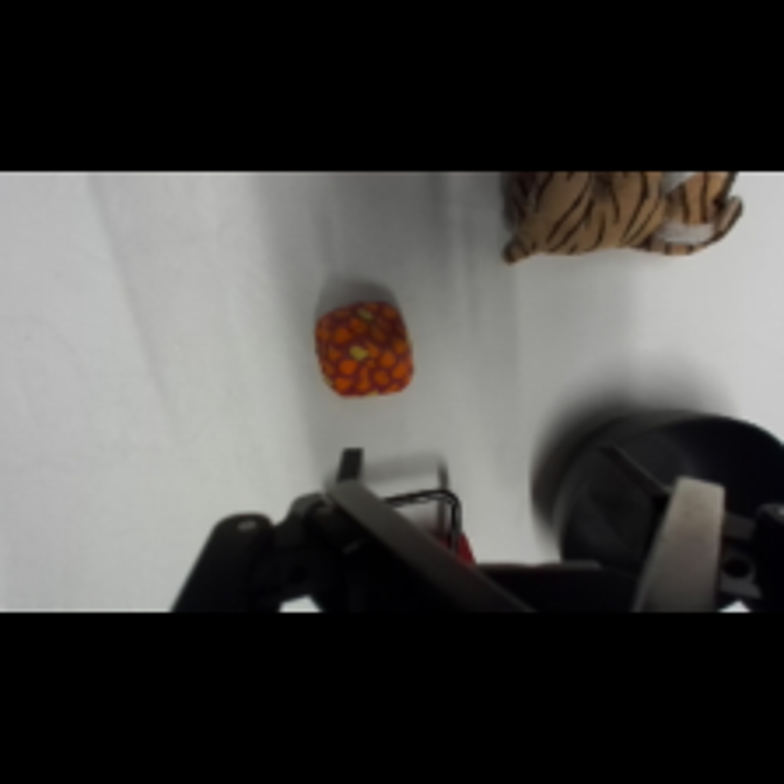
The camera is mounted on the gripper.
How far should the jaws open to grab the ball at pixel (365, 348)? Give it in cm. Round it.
Edge to edge, the ball at pixel (365, 348) spans 6cm.
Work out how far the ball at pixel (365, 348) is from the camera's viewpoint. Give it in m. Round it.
The ball at pixel (365, 348) is at a depth of 0.26m.
